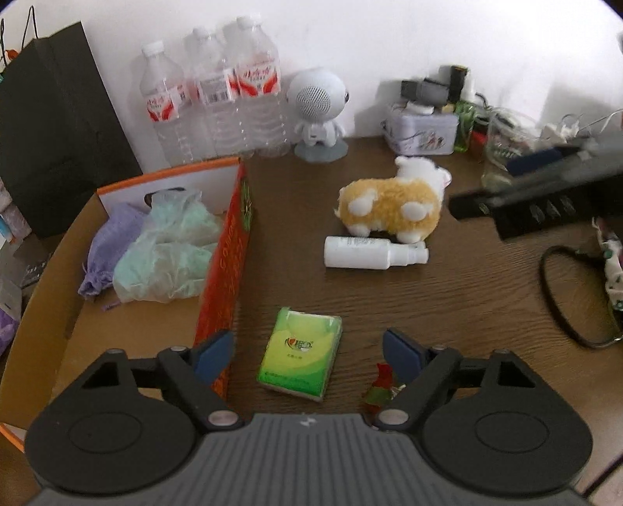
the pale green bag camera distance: 25.5 cm
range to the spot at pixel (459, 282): 25.9 cm
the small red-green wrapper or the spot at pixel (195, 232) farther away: the spot at pixel (195, 232)
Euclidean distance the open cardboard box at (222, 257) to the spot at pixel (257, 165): 25.3 cm
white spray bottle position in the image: (372, 253)
